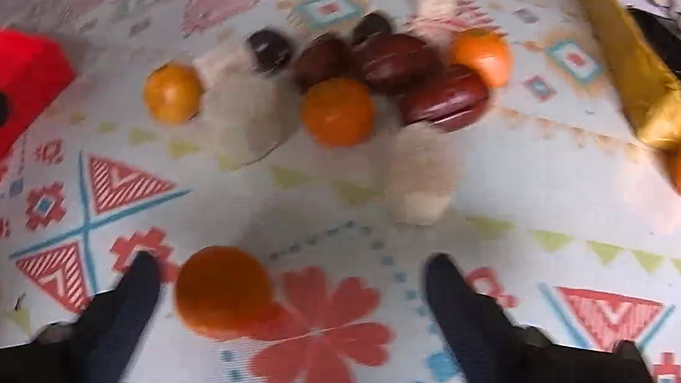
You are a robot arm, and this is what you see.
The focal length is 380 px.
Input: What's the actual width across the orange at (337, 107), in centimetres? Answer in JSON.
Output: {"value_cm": 3}
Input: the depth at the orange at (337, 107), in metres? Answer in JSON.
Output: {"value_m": 0.16}
